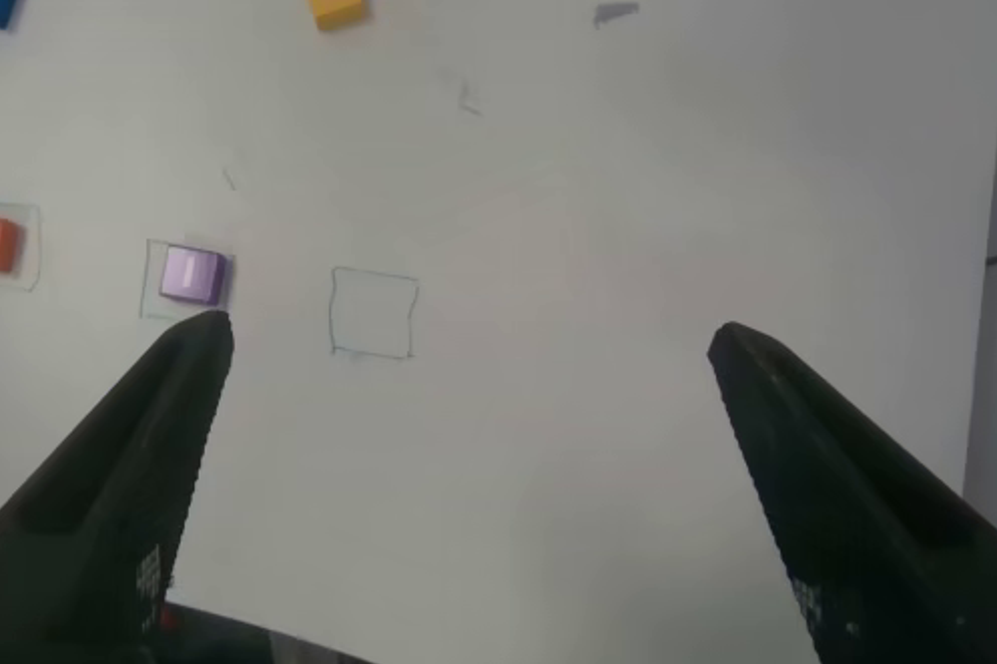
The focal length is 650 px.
1. Planning a pinch grasp on the square near (374,297): how wide is it in m? Answer in JSON.
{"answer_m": 0.047}
